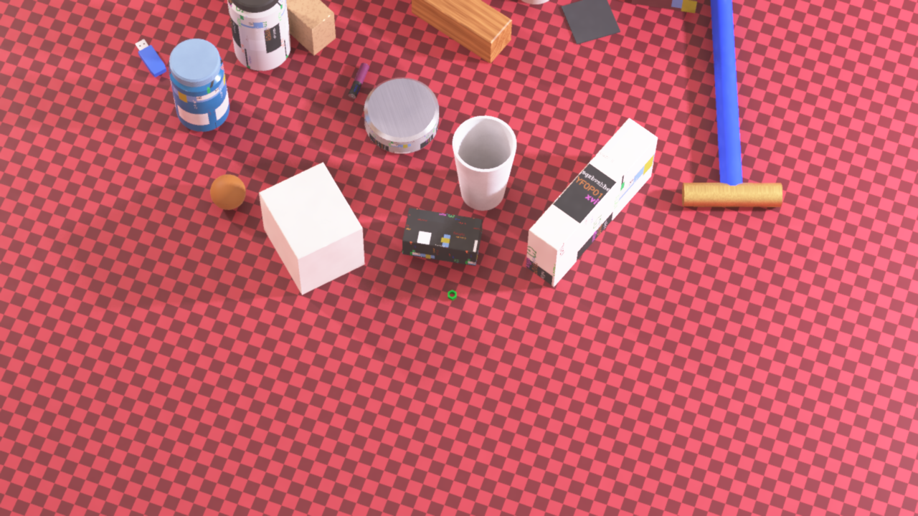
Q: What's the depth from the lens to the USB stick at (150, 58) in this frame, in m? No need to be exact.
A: ~2.8 metres
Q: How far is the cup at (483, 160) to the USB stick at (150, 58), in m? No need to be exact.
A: ~0.4 metres
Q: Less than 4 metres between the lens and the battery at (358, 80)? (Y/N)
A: Y
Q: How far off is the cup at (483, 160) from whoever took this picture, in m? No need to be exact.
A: ~2.7 metres
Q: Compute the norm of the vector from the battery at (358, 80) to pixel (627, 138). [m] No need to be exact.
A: ~0.3 metres
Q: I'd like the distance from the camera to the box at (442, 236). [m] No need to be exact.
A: ~2.6 metres
